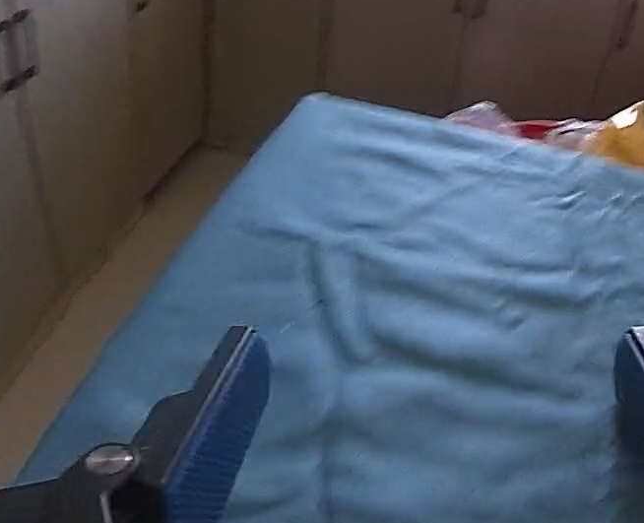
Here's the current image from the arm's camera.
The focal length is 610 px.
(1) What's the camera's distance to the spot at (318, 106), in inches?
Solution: 24.1 in from the camera.
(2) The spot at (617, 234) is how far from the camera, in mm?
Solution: 481 mm.
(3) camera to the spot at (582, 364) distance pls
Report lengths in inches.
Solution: Looks like 14.6 in.
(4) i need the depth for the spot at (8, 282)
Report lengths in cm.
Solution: About 110.9 cm from the camera.
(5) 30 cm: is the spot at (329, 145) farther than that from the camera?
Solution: Yes
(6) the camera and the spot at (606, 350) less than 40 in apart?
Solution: Yes
